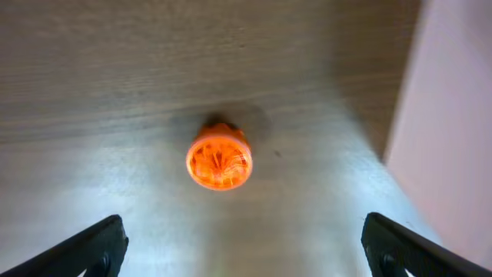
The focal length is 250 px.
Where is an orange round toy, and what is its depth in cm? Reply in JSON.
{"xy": [219, 161], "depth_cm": 19.5}
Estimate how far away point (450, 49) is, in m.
0.174
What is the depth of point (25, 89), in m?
0.189
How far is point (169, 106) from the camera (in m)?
0.197
